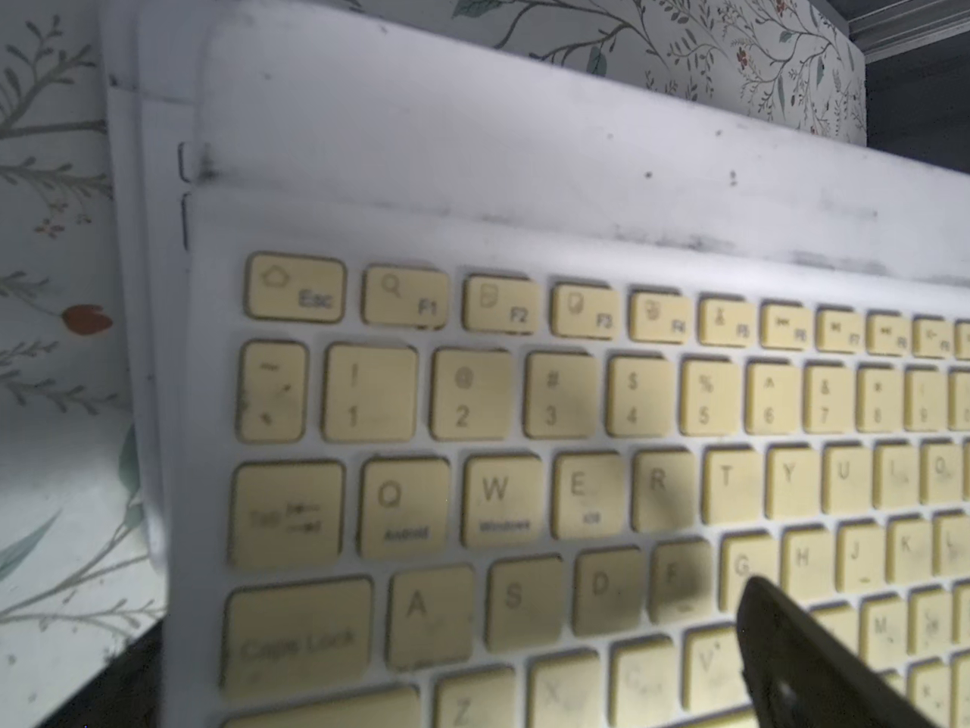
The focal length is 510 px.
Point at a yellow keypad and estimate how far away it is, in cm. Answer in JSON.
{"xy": [500, 302], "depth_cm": 8.7}
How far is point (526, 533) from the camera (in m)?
0.086
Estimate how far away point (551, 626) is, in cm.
8.5
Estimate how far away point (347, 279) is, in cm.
8.0
